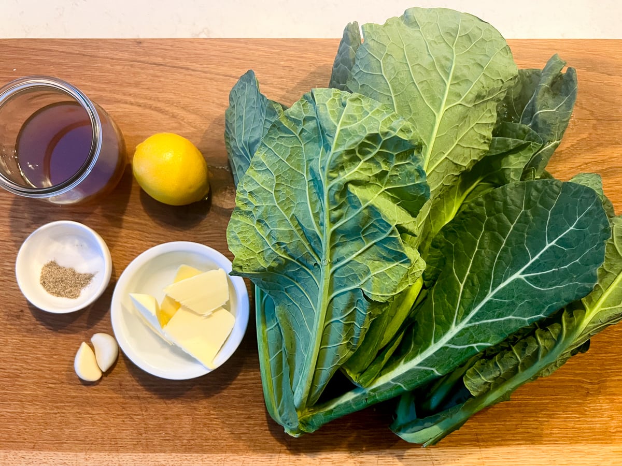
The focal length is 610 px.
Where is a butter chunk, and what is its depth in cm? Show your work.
Position in the image: (200, 333)
Edge pixels: (164, 332), (229, 333)
Span in pixels = sqrt((229 - 164)^2 + (333 - 332)^2) = 65 px
Actual span: about 5.6 cm
Distance = focal length * actual span / span in pixels = 610 * 5.6 / 65 = 52.6 cm
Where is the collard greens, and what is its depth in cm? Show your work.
Position in the image: (414, 229)
Edge pixels: (396, 431), (439, 11)
Span in pixels = sqrt((439 - 396)^2 + (431 - 11)^2) = 422 px
Actual span: about 31.1 cm
Distance = focal length * actual span / span in pixels = 610 * 31.1 / 422 = 45.0 cm
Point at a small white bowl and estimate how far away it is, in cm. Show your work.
Position in the image: (153, 285)
Edge pixels: (146, 372), (195, 243)
Span in pixels = sqrt((195 - 146)^2 + (372 - 243)^2) = 138 px
Actual span: about 12.0 cm
Distance = focal length * actual span / span in pixels = 610 * 12.0 / 138 = 53.0 cm
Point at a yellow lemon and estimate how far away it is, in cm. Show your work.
Position in the image: (171, 170)
Edge pixels: (137, 145), (206, 195)
Span in pixels = sqrt((206 - 137)^2 + (195 - 145)^2) = 85 px
Actual span: about 7.2 cm
Distance = focal length * actual span / span in pixels = 610 * 7.2 / 85 = 51.7 cm
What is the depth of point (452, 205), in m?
0.50
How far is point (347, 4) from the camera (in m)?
0.61
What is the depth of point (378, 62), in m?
0.45
